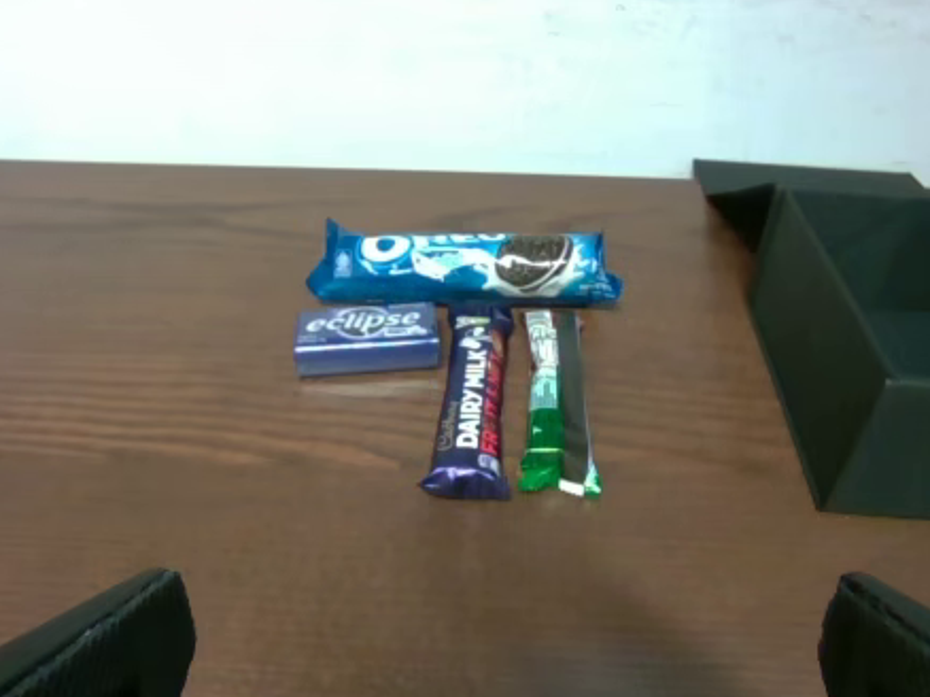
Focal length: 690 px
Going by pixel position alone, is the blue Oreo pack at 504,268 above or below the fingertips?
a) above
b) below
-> a
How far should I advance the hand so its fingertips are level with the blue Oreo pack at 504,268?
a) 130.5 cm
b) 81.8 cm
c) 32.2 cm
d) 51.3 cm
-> c
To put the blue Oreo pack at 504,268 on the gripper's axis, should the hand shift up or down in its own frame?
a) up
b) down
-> b
